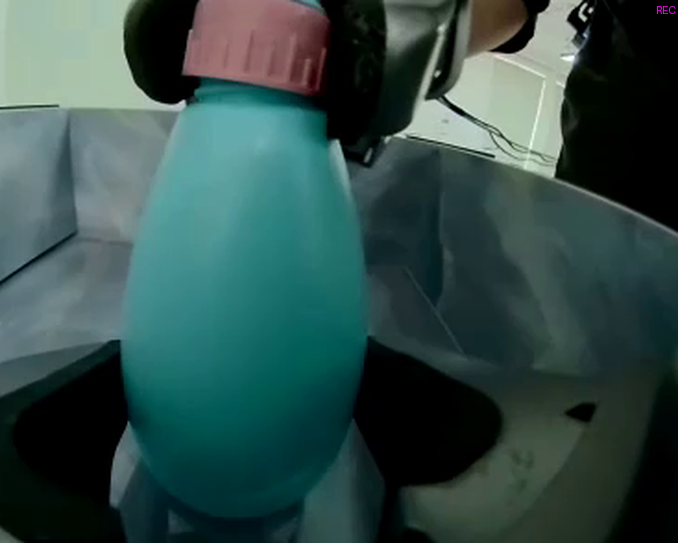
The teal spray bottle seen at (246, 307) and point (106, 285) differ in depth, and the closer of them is the teal spray bottle seen at (246, 307).
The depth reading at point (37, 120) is 0.11m.
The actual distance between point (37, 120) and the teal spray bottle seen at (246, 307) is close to 0.25m.
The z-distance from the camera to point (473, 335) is 0.20m.
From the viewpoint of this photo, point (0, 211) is 0.10m away.
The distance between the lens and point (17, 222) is 0.12m.
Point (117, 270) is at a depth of 0.18m.
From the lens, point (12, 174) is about 0.10m away.
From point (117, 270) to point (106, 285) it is 0.02m.
